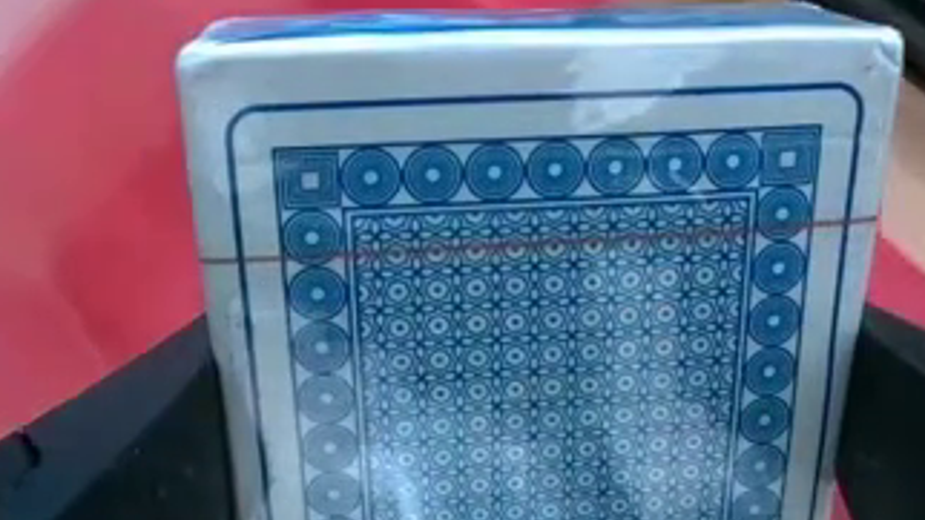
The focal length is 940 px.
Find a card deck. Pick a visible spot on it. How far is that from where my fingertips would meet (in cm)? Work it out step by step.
Where the fingertips would meet: at (555, 357), depth ≈ 10.9 cm
Card deck: at (541, 363), depth ≈ 9.2 cm
Forward = object depth - fingertip depth = 9.2 - 10.9 = -1.7 cm
Right of the fingertips ≈ -0.3 cm
Down from the fingertips ≈ -0.2 cm
Distance = sqrt(forward^2 + right^2 + down^2) = sqrt((-1.7)^2 + (-0.3)^2 + (-0.2)^2) = 1.7 cm
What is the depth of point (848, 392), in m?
0.095
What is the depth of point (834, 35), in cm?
8.4
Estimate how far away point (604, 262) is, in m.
0.089
